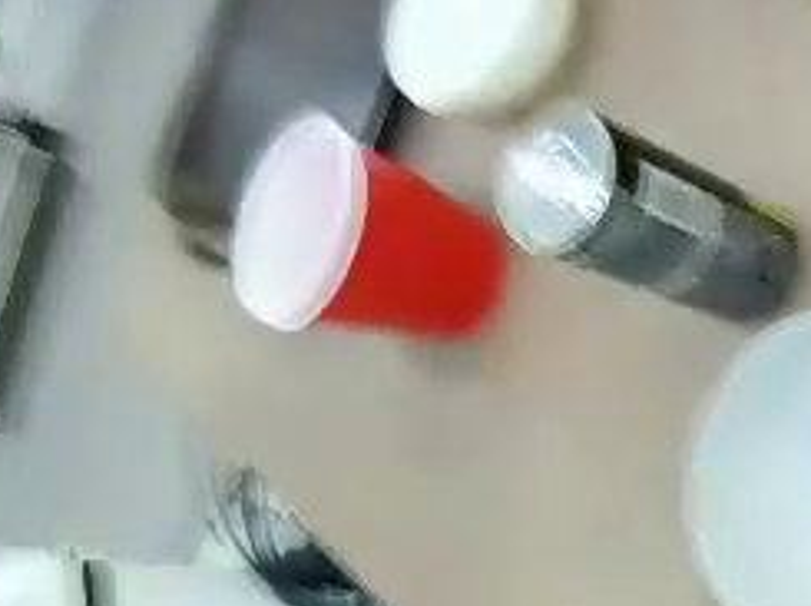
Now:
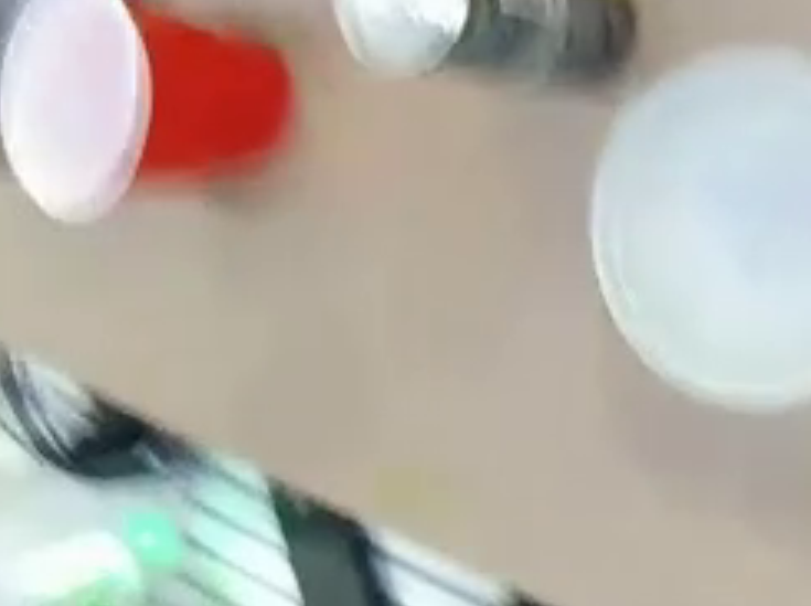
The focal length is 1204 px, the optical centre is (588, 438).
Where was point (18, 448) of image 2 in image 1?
[240, 563]
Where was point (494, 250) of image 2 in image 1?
[638, 466]
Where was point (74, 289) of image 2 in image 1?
[296, 415]
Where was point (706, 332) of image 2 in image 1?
[780, 579]
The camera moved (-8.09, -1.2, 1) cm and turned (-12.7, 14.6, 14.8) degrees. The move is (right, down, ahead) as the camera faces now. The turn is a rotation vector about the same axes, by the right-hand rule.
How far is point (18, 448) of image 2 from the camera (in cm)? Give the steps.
Same point in image 1: (240, 563)
Lens distortion: too large to triangulate
Depth by eye ≈ 84.1 cm
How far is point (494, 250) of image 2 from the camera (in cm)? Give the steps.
Same point in image 1: (638, 466)
Lens distortion: small
Corrected for the turn = (638, 466) rotated by (12.7, -14.6, -14.8) degrees = (297, 222)
Disparity in x = 297 − 494 = -197 px
Pixels from centre = 297 − 588 = -291 px
Depth = (focal length × move right − pixels from centre × move ahead) ÷ disparity = (1204 × (-8.09) − (-291) × 1) ÷ (-197) = (-9740.36 − (-291)) ÷ (-197) = -9449.36 ÷ (-197) = 48.0 cm
